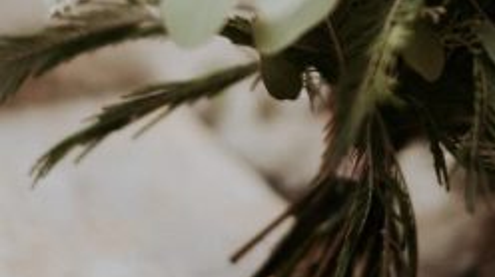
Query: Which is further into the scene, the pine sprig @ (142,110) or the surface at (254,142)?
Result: the surface at (254,142)
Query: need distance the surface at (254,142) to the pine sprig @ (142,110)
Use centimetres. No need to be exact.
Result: ~30 cm
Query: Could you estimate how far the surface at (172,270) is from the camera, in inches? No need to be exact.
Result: ~45 in
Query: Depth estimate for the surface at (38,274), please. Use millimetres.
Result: ~1117 mm
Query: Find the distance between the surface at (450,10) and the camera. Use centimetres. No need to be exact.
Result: ~96 cm
